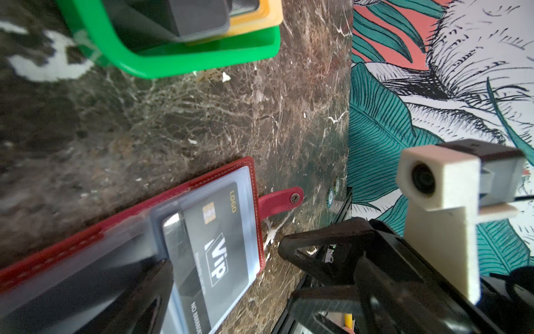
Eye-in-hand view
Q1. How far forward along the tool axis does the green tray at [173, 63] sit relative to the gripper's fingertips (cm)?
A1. 0.5 centimeters

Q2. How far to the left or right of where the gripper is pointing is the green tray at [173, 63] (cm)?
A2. 2.7 centimeters to the left

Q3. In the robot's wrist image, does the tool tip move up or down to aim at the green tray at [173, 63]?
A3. up

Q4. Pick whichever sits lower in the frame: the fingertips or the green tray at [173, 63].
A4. the fingertips

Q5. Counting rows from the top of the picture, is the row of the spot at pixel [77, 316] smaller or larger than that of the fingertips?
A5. larger

